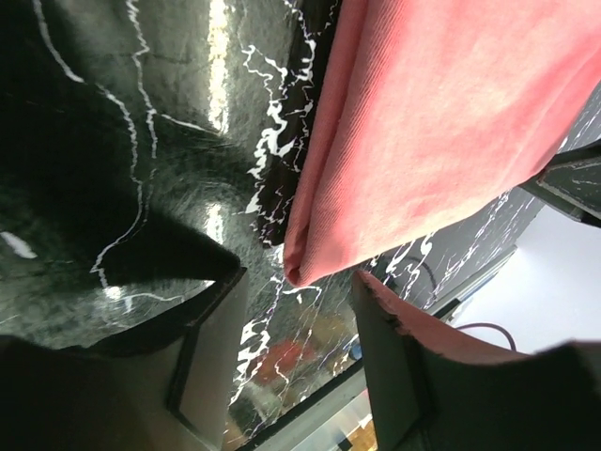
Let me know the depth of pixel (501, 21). 13 cm
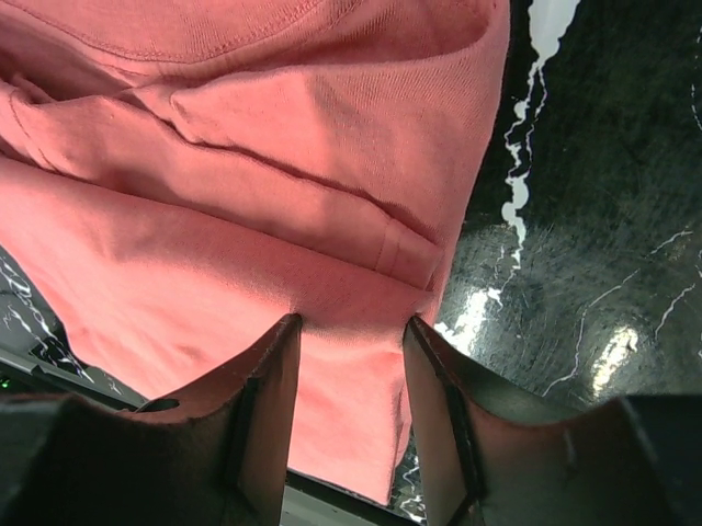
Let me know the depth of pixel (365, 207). 15 cm
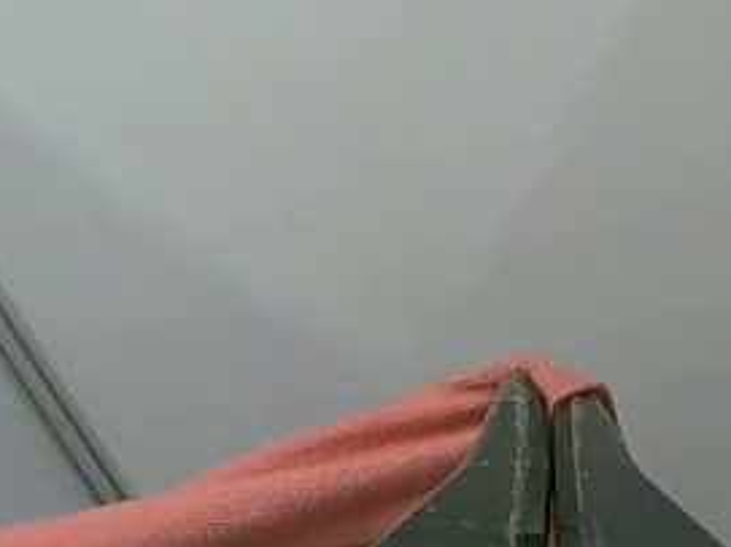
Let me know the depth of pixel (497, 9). 82 cm
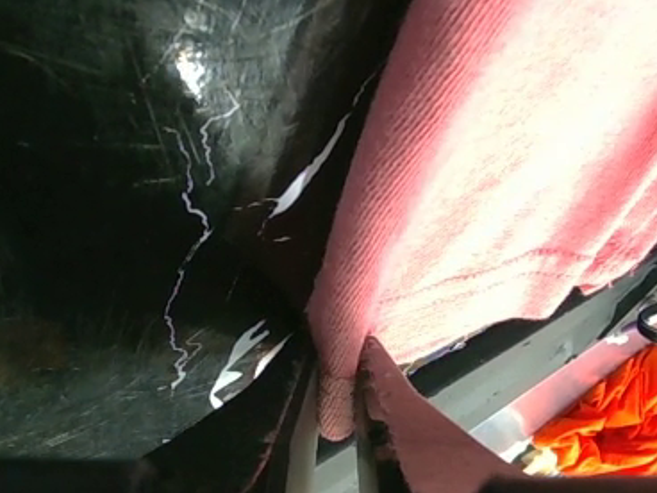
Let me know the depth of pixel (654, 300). 42 cm
